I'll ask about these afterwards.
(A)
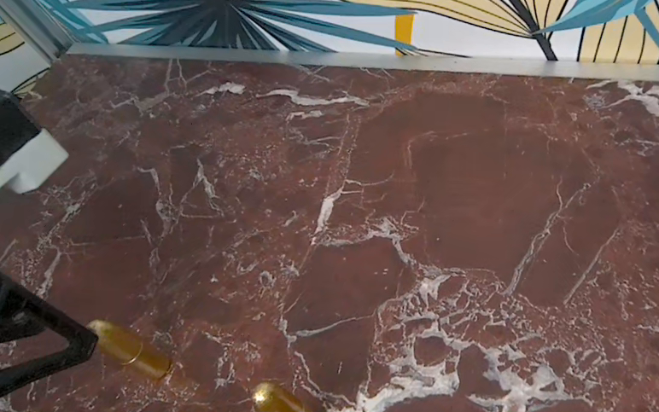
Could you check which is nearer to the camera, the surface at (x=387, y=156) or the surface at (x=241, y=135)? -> surface at (x=387, y=156)
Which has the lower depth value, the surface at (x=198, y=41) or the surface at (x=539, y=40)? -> surface at (x=539, y=40)
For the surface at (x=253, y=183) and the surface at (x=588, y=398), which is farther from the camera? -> surface at (x=253, y=183)
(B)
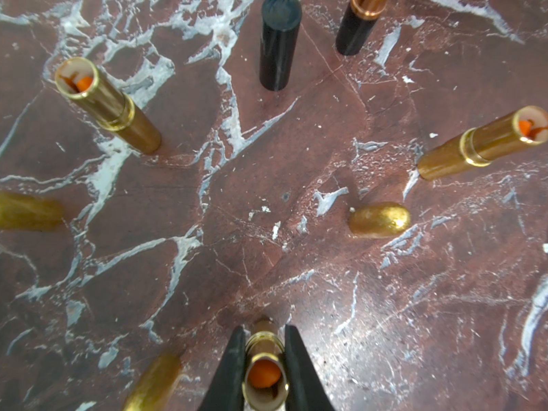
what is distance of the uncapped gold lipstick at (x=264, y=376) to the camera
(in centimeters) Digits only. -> 8.0
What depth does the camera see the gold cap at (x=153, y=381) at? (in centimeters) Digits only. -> 11.1
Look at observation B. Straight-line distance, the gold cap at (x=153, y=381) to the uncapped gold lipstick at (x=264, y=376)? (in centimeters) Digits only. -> 6.9
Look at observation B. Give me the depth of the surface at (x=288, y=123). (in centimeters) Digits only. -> 15.4
